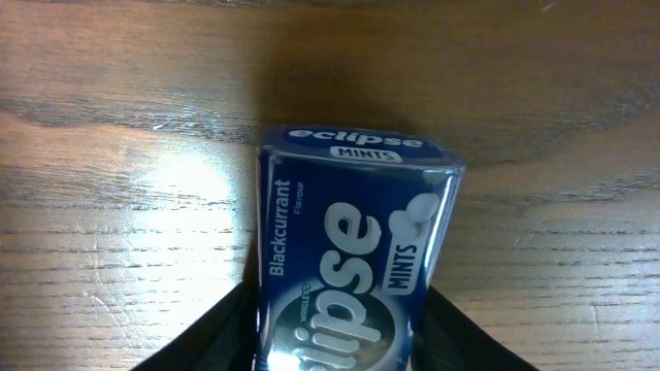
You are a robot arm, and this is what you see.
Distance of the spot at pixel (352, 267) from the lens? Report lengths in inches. 2.6 inches
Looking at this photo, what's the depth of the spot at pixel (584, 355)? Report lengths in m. 0.109 metres
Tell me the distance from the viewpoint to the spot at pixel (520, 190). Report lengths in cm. 8.7 centimetres
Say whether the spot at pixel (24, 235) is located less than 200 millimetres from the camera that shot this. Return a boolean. true
